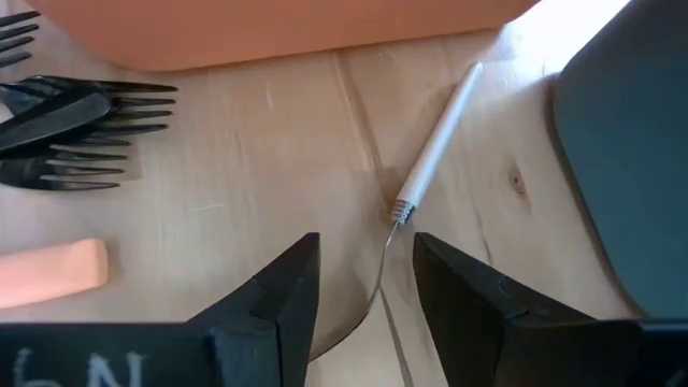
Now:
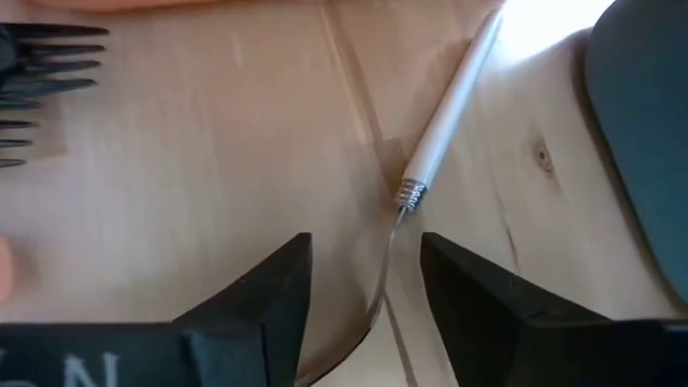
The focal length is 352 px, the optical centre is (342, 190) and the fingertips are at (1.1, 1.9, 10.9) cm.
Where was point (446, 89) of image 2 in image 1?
[435, 125]
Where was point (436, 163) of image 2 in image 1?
[425, 187]
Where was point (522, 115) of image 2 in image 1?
[500, 146]
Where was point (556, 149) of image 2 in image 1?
[528, 175]
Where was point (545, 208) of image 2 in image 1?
[518, 223]
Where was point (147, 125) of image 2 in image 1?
[202, 156]
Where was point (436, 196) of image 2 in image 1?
[425, 212]
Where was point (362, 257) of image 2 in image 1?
[364, 261]
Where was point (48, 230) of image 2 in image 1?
[130, 235]
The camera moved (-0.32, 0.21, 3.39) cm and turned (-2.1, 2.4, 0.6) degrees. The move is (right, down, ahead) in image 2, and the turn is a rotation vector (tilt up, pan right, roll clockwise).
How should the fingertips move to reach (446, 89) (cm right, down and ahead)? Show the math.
In image 1: (435, 125)
Lens distortion: small
With the camera's turn undone = (435, 125) rotated by (2.1, -2.4, -0.6) degrees = (419, 111)
Shift in x = 419 - 446 = -27 px
Pixels from centre = 419 - 342 = 77 px
Depth = (focal length × move right - pixels from centre × move ahead) / shift = (352 × (-0.32) - 77 × 3.39) / (-27) = (-112.64 - 261.03) / (-27) = -373.67 / (-27) = 13.8 cm
Right of the camera = (x - centre x) × depth / focal length = (446 - 342) × 13.8 / 352 = 4.1 cm
Down from the camera = (y - centre y) × depth / focal length = (89 - 190) × 13.8 / 352 = -4.0 cm
Offset = (right, down, depth) - fingertips = (4.1, -4.0, 13.8) - (1.1, 1.9, 10.9) = (3.0, -5.9, 2.9) cm
Between the fingers? no
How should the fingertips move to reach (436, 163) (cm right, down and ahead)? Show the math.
In image 1: (425, 187)
Lens distortion: small
With the camera's turn undone = (425, 187) rotated by (2.1, -2.4, -0.6) degrees = (410, 173)
Shift in x = 410 - 436 = -26 px
Pixels from centre = 410 - 342 = 68 px
Depth = (focal length × move right - pixels from centre × move ahead) / shift = (352 × (-0.32) - 68 × 3.39) / (-26) = (-112.64 - 230.52) / (-26) = -343.16 / (-26) = 13.2 cm
Right of the camera = (x - centre x) × depth / focal length = (436 - 342) × 13.2 / 352 = 3.5 cm
Down from the camera = (y - centre y) × depth / focal length = (163 - 190) × 13.2 / 352 = -1.0 cm
Offset = (right, down, depth) - fingertips = (3.5, -1.0, 13.2) - (1.1, 1.9, 10.9) = (2.4, -2.9, 2.3) cm
Between the fingers? no
